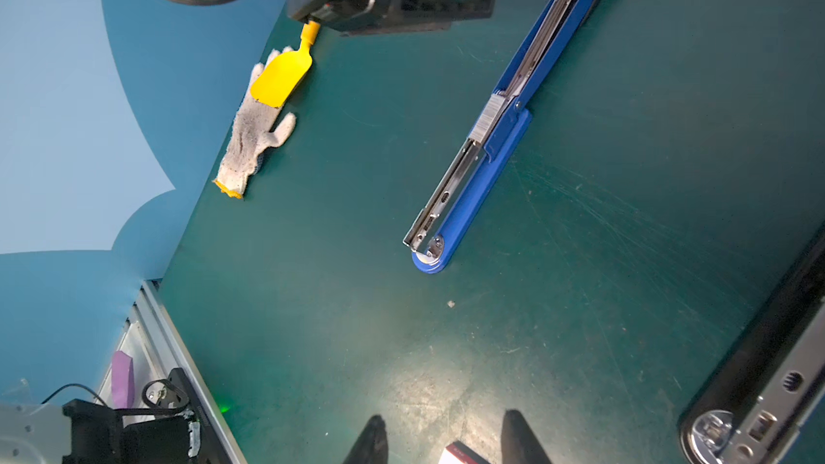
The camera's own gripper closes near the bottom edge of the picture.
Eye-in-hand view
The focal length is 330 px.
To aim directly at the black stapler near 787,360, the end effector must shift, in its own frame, down.
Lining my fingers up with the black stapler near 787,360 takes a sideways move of 16.1 centimeters to the right.
